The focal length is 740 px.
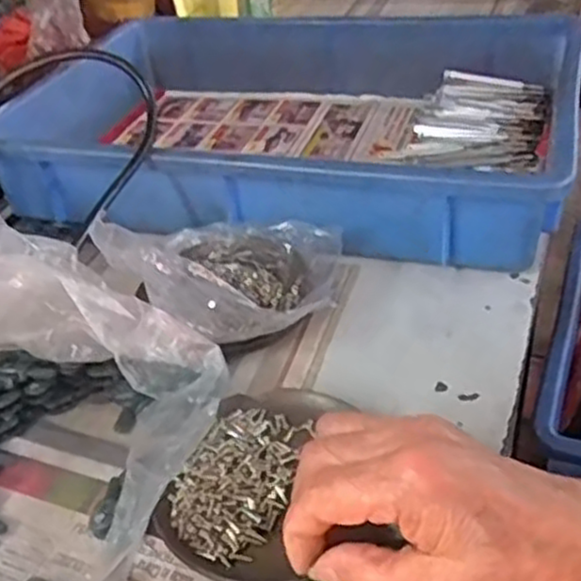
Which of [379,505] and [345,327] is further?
[345,327]

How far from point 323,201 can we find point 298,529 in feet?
0.831

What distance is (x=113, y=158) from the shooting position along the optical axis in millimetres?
519

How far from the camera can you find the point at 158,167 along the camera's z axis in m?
0.512

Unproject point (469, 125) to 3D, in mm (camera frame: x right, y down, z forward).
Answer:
(148, -136, 622)

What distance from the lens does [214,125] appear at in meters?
0.716

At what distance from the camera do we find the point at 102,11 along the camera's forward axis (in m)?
0.768

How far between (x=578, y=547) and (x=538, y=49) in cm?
50.3

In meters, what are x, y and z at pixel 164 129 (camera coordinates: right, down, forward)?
(-0.123, -0.156, 0.723)

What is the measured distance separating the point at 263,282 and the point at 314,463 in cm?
21.1

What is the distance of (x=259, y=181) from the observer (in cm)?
49.3

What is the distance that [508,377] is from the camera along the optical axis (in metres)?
0.412

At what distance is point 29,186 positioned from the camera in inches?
22.64

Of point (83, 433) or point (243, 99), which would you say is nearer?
point (83, 433)

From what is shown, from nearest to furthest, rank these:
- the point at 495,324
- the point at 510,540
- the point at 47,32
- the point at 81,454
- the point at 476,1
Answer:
1. the point at 510,540
2. the point at 81,454
3. the point at 495,324
4. the point at 47,32
5. the point at 476,1

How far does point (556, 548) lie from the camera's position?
26.0 centimetres

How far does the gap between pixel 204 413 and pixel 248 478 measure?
42mm

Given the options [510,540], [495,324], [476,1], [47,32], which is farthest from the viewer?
[476,1]

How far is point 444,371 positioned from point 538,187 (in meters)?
0.117

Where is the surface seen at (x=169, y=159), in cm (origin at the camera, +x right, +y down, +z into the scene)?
(-8.2, -8.9, 50.3)

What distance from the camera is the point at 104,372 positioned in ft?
1.389

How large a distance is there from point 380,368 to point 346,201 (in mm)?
118

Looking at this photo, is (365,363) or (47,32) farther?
(47,32)
